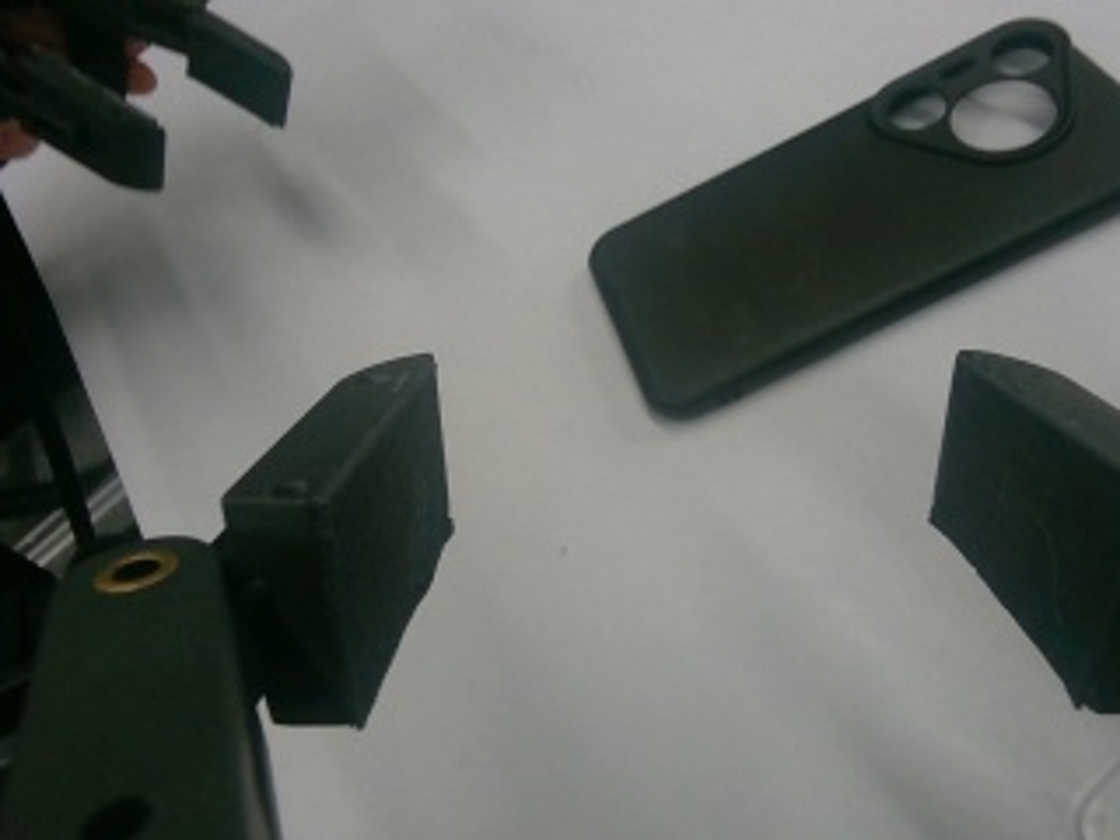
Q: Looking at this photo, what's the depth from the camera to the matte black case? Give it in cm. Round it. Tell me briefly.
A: Looks like 22 centimetres.
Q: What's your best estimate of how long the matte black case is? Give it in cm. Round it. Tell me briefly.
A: Maybe 16 centimetres.
